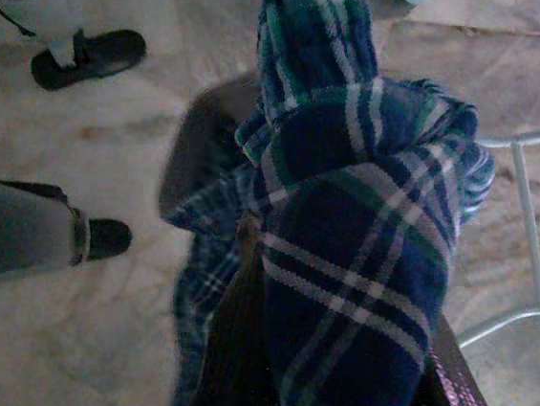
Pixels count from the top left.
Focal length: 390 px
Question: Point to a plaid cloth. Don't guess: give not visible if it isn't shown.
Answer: [357, 251]

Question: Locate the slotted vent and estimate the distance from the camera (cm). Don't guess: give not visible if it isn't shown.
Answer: not visible

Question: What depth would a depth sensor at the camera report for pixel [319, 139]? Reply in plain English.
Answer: Somewhere near 6.7 centimetres.

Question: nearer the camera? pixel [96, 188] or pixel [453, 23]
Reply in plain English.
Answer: It's pixel [96, 188].

